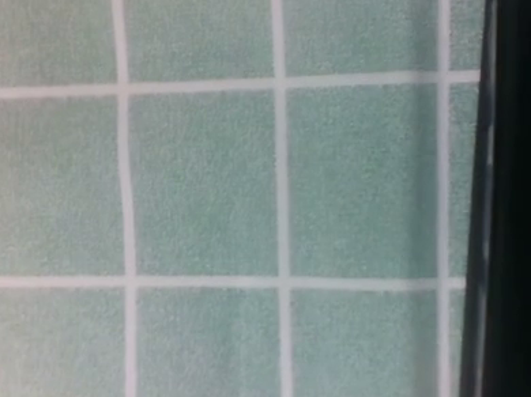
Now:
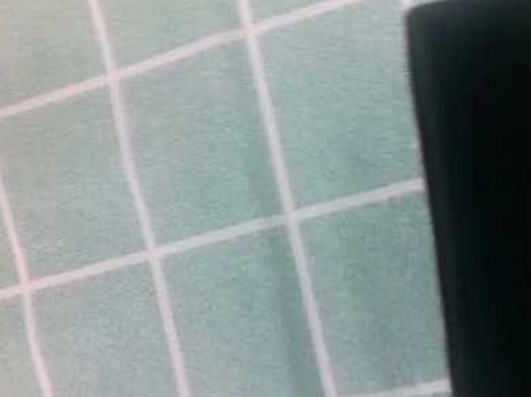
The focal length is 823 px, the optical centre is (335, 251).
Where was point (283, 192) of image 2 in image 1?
[444, 48]
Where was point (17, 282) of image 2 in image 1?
[113, 80]
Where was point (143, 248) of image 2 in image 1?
[270, 75]
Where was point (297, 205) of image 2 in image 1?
[453, 66]
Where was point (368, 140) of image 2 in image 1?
out of view
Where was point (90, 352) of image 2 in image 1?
[186, 175]
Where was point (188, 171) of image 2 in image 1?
[342, 1]
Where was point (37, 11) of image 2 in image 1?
out of view
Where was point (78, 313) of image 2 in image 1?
[181, 130]
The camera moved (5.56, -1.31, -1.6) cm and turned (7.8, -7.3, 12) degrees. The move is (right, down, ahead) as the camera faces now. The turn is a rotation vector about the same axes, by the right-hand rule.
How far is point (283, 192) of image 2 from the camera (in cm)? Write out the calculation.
Match in image 1: (444, 48)
Lens distortion: small
Corrected for the turn = (444, 48) rotated by (-7.8, 7.3, -12) degrees = (515, 131)
Parallax in x = 515 - 283 = 232 px
Pixels from centre = 515 - 335 = 180 px
Depth = (focal length × move right - pixels from centre × move ahead) / parallax = (823 × 5.56 - 180 × (-1.6)) / 232 = (4575.88 - (-288)) / 232 = 4863.88 / 232 = 21.0 cm
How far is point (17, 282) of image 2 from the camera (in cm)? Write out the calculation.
Match in image 1: (113, 80)
Lens distortion: small
Corrected for the turn = (113, 80) rotated by (-7.8, 7.3, -12) degrees = (206, 234)
Parallax in x = 206 - 17 = 189 px
Pixels from centre = 206 - 335 = -129 px
Depth = (focal length × move right - pixels from centre × move ahead) / parallax = (823 × 5.56 - (-129) × (-1.6)) / 189 = (4575.88 - 206.4) / 189 = 4369.48 / 189 = 23.1 cm
